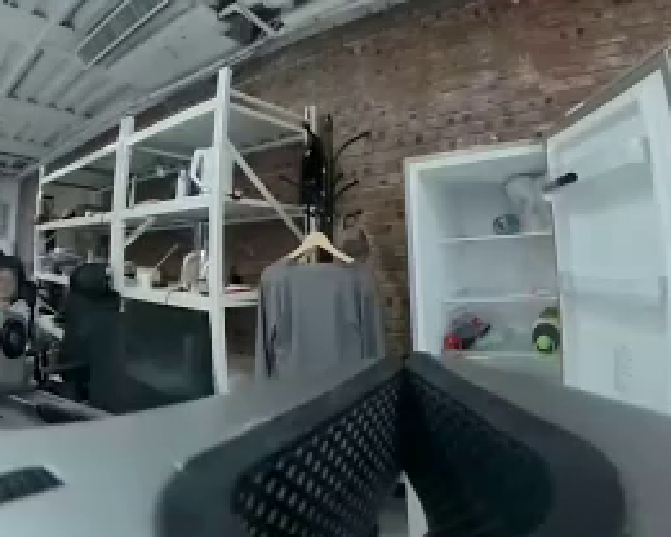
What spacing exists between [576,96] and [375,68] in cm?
101.5

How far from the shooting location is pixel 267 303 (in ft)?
4.966

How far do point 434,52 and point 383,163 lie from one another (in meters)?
0.600

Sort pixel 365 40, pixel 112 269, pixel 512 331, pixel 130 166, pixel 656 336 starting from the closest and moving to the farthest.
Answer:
1. pixel 656 336
2. pixel 512 331
3. pixel 365 40
4. pixel 112 269
5. pixel 130 166

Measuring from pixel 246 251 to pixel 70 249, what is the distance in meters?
1.977

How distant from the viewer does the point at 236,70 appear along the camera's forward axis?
2450 mm

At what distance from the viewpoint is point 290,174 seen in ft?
6.817

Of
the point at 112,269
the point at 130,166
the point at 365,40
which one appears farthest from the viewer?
the point at 130,166

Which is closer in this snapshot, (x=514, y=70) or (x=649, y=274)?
(x=649, y=274)

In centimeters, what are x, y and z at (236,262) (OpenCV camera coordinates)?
(-59.8, -3.0, 237.7)

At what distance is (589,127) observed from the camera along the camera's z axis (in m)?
0.640

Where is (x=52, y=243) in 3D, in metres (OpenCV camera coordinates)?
(-2.642, -0.115, 3.369)

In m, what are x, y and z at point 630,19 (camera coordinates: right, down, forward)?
(1.179, -0.961, 1.060)

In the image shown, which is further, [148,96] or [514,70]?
[148,96]

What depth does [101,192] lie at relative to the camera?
2.973 m

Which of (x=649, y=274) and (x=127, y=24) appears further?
(x=127, y=24)

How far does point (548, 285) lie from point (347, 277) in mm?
739

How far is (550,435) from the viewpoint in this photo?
2.79 inches

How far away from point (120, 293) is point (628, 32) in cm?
271.3

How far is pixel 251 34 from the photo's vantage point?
2.115 m

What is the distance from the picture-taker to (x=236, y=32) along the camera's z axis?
82.09 inches

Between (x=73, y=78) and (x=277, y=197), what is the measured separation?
2464 millimetres

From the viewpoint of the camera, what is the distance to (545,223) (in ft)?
3.719
